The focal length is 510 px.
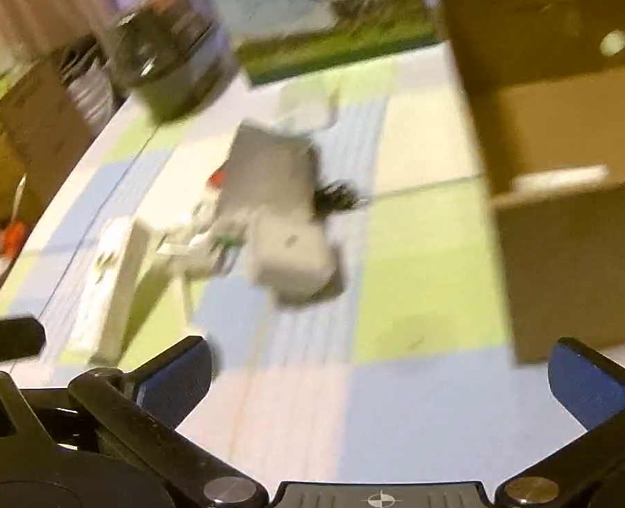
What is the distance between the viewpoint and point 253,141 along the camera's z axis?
0.501m

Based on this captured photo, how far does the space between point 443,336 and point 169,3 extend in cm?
60.5

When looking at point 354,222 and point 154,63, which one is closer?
point 354,222

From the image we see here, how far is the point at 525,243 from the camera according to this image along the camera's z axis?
0.218 meters

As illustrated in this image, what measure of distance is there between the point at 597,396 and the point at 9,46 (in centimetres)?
175.5

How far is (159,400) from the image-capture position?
103 mm

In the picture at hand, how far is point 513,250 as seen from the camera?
222mm

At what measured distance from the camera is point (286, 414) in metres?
0.326

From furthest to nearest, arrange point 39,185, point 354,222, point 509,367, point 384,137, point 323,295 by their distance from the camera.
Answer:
1. point 39,185
2. point 384,137
3. point 354,222
4. point 323,295
5. point 509,367

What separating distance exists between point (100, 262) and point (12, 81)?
4.018ft

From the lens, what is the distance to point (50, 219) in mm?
656

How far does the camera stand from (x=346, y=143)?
1.730 feet

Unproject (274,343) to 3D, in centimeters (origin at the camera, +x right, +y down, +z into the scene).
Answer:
(-2.8, 6.5, 37.4)

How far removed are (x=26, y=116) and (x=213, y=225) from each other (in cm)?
114.8

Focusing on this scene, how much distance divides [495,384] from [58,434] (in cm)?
25.9

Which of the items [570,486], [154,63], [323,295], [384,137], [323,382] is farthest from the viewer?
[154,63]

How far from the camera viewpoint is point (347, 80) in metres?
0.629

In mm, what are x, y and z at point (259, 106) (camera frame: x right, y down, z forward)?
(-73, -193, 664)

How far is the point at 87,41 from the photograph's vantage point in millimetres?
1573

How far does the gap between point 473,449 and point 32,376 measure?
403 millimetres

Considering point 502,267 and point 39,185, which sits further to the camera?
point 39,185

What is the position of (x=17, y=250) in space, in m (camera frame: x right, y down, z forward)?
(-0.720, 0.003, 1.111)

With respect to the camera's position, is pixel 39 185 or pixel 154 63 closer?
pixel 154 63
